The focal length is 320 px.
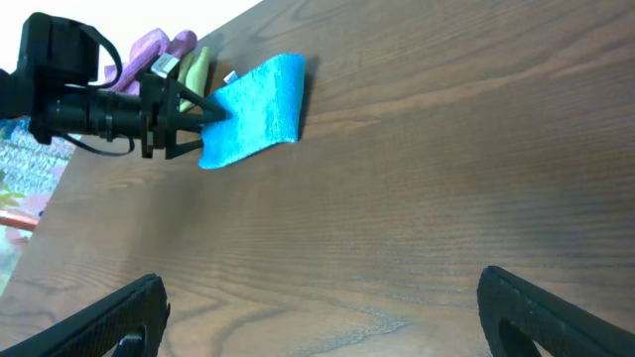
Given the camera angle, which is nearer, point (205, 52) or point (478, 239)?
point (478, 239)

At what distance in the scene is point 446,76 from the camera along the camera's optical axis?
0.955ft

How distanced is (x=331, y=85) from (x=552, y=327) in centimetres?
34.3

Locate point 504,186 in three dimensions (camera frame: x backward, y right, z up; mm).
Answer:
(-225, 134, -7)

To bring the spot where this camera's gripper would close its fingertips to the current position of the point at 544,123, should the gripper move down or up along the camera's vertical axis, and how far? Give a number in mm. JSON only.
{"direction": "up", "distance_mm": 73}

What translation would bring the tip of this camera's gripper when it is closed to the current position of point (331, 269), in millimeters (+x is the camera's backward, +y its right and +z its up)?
(-181, 15, -44)

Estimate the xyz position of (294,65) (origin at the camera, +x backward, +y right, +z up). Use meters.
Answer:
(-0.381, -0.024, 0.132)

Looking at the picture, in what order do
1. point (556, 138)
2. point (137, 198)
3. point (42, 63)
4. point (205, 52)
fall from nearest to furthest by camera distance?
point (556, 138) < point (42, 63) < point (137, 198) < point (205, 52)

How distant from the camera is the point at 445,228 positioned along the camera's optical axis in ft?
0.78

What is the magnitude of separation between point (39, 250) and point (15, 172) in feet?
1.53

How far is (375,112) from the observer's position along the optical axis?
0.32 m

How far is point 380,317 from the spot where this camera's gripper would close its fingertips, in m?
0.17

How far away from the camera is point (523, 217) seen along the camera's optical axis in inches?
8.30

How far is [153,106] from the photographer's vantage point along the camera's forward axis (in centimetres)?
37.0

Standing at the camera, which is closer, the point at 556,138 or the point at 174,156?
the point at 556,138

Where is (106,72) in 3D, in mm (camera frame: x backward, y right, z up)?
(-565, -368, 185)

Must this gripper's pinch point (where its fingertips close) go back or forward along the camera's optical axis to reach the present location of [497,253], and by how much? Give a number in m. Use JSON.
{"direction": "forward", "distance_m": 0.116}

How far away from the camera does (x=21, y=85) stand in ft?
1.03

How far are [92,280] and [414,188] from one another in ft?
1.76

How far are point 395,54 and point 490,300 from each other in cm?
30.4

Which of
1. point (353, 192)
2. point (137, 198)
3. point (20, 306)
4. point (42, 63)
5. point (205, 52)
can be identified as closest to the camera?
point (353, 192)

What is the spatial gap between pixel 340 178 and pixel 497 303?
0.759 feet

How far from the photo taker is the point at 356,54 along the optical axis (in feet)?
1.24

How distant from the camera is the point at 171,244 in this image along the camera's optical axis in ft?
1.42

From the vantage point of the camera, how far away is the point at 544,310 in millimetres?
67

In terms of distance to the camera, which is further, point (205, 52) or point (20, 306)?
point (20, 306)

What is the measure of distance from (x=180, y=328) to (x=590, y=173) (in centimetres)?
39.6
